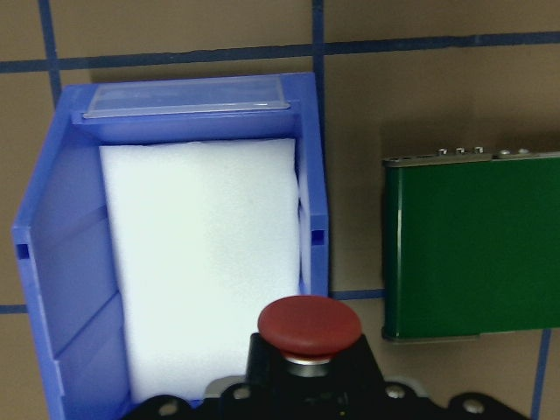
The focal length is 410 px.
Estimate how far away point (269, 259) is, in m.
0.375
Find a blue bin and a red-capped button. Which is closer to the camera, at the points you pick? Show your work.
Blue bin: pixel (61, 227), depth ≈ 29.3 cm
Red-capped button: pixel (308, 327), depth ≈ 14.6 cm
Compare the depths: 14.6 < 29.3
Closer to the camera: red-capped button
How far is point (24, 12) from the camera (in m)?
0.351
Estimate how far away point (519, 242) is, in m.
0.336
